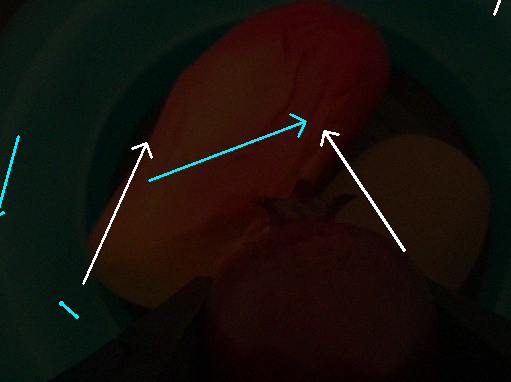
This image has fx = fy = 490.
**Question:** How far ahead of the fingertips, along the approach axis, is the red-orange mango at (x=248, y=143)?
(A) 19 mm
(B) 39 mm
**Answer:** B

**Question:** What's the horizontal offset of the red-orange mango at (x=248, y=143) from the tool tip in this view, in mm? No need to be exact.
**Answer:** left 15 mm

